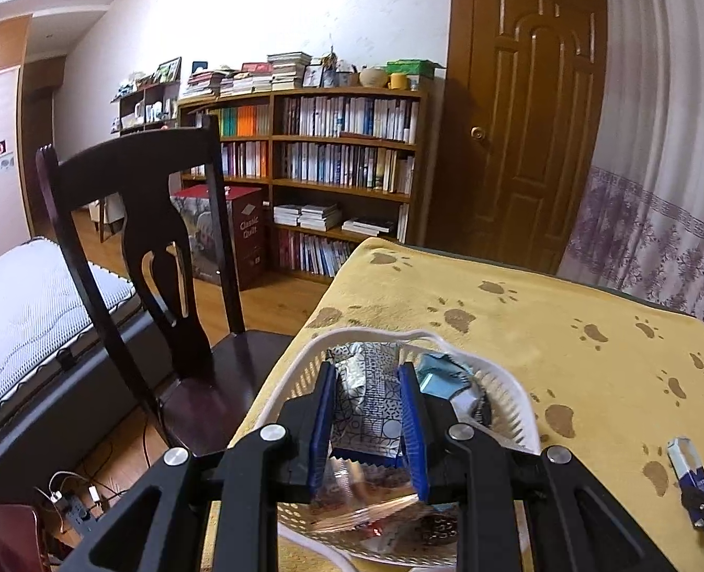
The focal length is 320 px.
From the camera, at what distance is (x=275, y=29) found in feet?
4.883

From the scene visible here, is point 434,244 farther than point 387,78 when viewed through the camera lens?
Yes

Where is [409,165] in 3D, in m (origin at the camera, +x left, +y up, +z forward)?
(-0.272, 0.582, 1.461)

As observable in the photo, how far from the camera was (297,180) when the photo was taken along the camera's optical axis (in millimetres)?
1735

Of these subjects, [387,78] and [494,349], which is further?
[387,78]

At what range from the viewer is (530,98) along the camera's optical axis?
1234 mm

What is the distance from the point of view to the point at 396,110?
137.9 cm

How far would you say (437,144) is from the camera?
153.1 cm

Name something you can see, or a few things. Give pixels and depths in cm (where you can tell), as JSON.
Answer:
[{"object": "silver patterned snack packet", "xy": [366, 404], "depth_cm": 10.8}, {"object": "dark wooden chair", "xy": [159, 284], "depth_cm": 56.3}, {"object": "white perforated basket", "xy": [518, 415], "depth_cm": 19.0}, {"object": "bed", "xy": [8, 316]}]

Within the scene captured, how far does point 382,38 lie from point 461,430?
1869 mm

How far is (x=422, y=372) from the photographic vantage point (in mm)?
182

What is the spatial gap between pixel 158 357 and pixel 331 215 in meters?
1.174

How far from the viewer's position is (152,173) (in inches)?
19.45

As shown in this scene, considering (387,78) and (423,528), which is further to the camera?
(387,78)

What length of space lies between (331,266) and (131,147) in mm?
1477

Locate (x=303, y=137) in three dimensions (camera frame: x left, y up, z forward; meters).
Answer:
(0.264, 0.786, 1.571)

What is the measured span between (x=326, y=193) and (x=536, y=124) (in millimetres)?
1228

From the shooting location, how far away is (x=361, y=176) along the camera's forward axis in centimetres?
160.3
